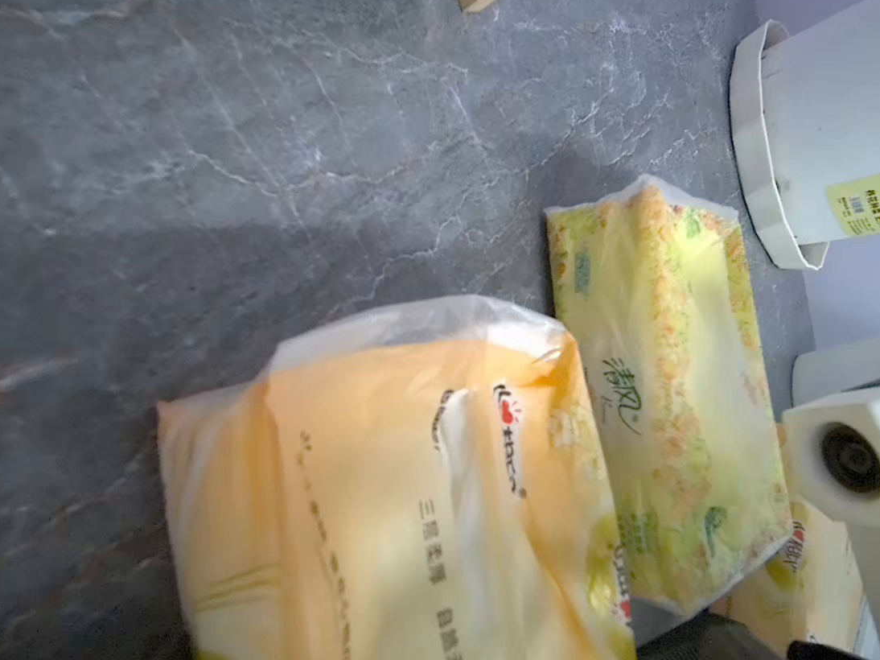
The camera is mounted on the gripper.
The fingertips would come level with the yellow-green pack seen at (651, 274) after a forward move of 98 millimetres.
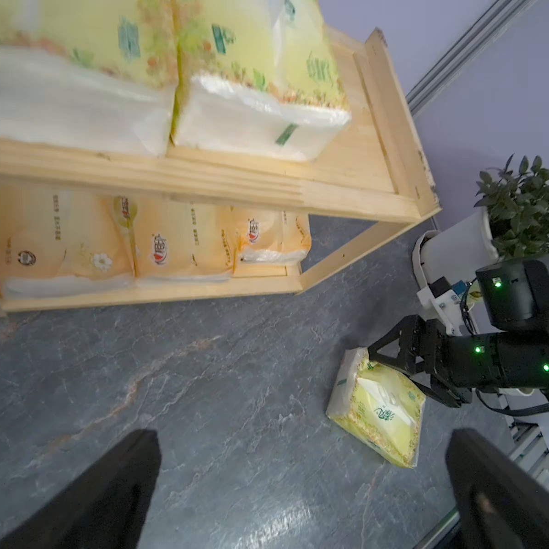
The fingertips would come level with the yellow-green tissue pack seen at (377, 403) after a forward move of 214 millimetres.
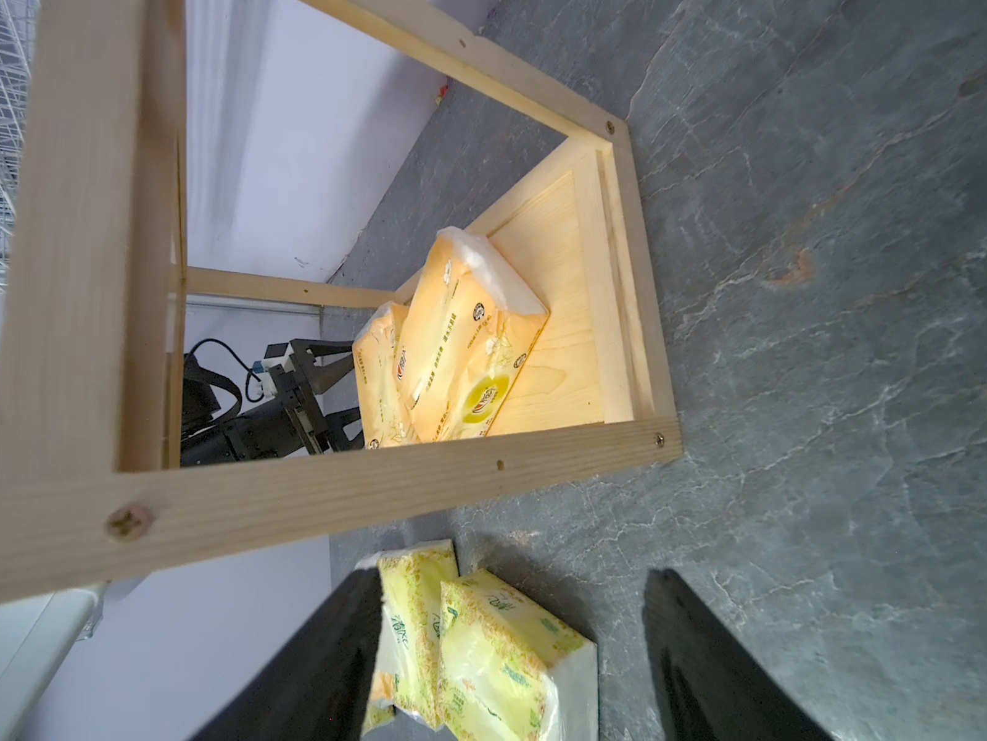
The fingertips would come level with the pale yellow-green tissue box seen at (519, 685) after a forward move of 80 millimetres.
